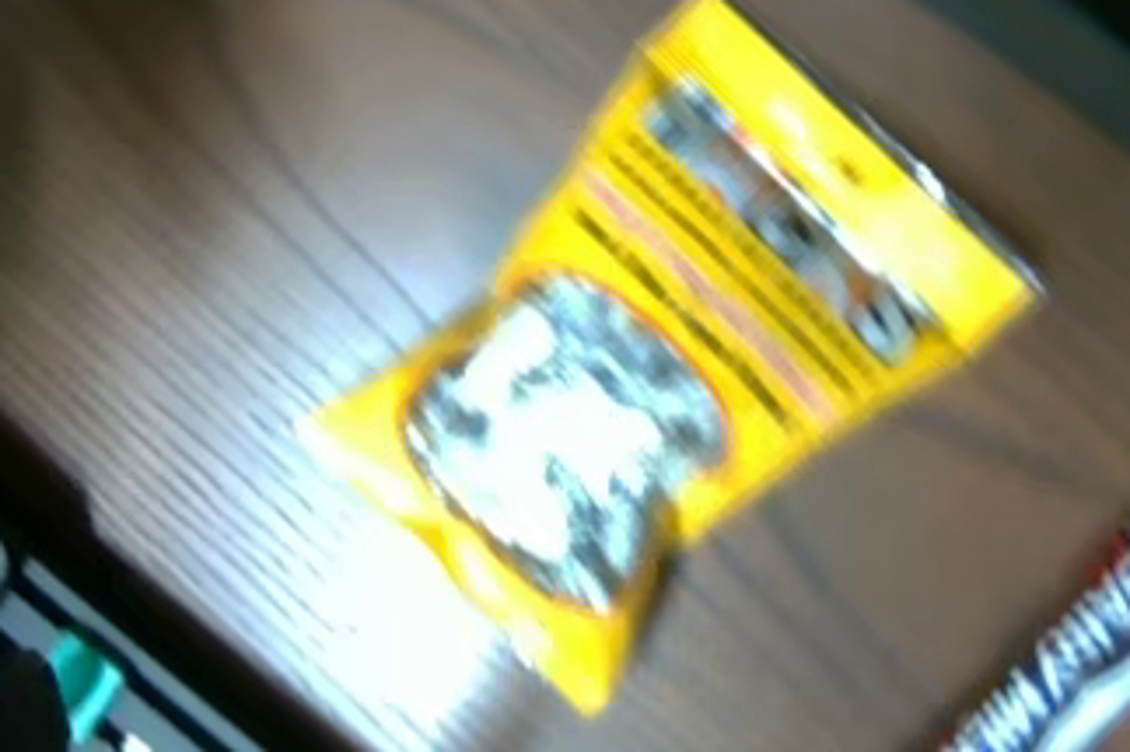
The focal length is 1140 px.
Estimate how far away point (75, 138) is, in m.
0.339
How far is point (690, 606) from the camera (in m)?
0.324
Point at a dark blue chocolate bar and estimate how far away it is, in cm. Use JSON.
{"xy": [1051, 704], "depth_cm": 28.5}
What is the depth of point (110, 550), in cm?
35.5
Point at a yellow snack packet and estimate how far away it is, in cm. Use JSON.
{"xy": [662, 344], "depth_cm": 28.4}
